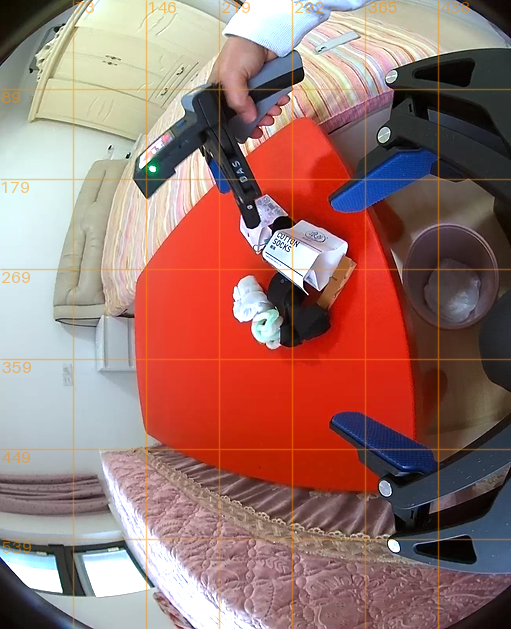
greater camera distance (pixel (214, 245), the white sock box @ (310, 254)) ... pixel (214, 245)
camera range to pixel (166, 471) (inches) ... 15.9
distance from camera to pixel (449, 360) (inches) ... 19.3
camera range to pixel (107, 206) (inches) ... 60.9
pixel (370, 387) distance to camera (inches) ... 8.1
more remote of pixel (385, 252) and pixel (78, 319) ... pixel (78, 319)
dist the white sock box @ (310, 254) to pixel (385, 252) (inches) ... 3.0
